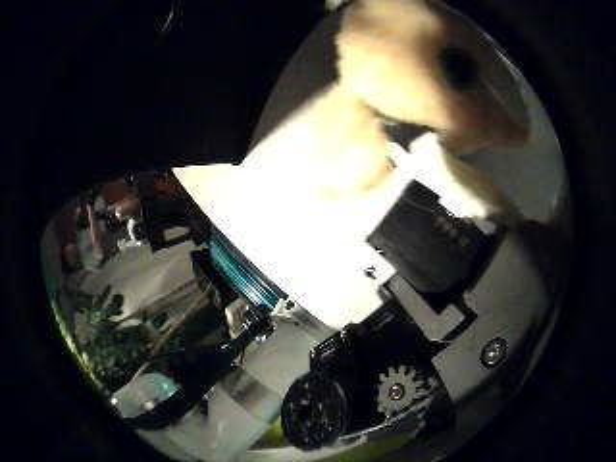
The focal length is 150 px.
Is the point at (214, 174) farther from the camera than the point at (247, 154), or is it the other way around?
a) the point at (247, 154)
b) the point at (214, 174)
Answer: b)
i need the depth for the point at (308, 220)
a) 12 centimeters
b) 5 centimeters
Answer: a)
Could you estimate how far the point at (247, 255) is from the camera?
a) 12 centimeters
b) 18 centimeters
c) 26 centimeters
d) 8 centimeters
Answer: b)
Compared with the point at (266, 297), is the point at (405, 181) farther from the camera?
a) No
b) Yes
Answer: a)
